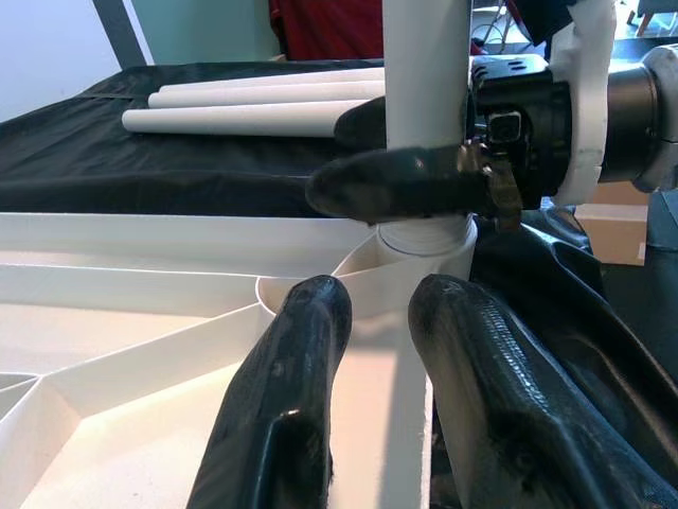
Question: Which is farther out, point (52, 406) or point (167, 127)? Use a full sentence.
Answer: Ranking point (52, 406) and point (167, 127) by depth, the farther comes out as point (167, 127).

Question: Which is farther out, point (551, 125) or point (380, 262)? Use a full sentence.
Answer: Ranking point (551, 125) and point (380, 262) by depth, the farther comes out as point (380, 262).

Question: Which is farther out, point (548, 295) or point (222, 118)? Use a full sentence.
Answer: Ranking point (548, 295) and point (222, 118) by depth, the farther comes out as point (222, 118).

